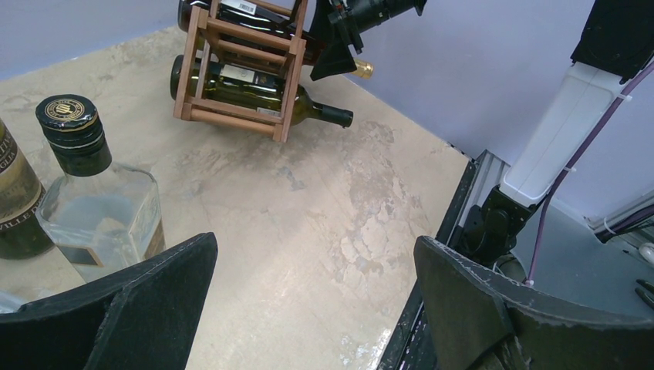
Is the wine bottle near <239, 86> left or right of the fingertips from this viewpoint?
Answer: Left.
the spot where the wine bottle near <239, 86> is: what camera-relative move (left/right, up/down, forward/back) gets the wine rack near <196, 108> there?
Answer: Right: 1.9 cm / up: 6.0 cm / forward: 11.6 cm.
